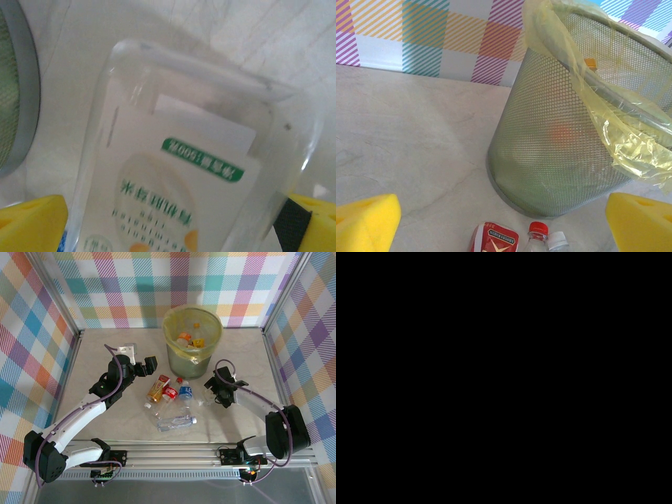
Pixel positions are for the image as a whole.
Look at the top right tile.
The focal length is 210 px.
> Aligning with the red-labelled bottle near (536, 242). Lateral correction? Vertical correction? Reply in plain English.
Move the gripper 0.055 meters to the right and 0.229 meters down.
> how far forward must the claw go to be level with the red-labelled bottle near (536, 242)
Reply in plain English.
Something like 0.138 meters.
